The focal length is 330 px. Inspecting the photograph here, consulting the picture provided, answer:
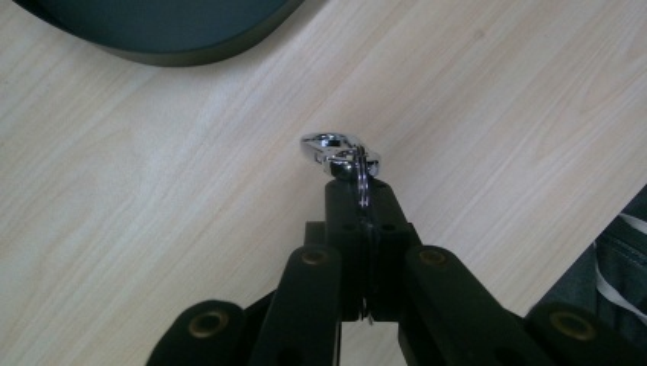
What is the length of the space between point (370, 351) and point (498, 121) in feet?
0.524

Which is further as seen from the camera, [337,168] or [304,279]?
[337,168]

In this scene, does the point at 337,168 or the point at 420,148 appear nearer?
the point at 337,168

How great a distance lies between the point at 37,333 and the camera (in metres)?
0.173

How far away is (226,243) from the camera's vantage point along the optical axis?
0.595 feet

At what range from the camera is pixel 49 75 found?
6.18 inches

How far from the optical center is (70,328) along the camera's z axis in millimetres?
175

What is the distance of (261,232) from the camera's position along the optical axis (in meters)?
0.183

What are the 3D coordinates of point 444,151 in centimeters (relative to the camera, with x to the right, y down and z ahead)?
(7.0, -1.8, 19.3)

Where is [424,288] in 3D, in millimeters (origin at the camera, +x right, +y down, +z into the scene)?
(19, 20, 64)

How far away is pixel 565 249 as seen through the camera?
0.707 feet

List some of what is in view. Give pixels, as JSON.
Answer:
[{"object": "metal key ring clasp", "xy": [339, 156]}]

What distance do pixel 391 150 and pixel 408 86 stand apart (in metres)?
0.037

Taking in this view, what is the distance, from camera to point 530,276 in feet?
0.703

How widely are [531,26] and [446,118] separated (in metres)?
0.073

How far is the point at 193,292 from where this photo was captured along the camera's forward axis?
0.182 m

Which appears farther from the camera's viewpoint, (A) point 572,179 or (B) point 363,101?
(A) point 572,179

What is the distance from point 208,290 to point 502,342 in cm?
16.6
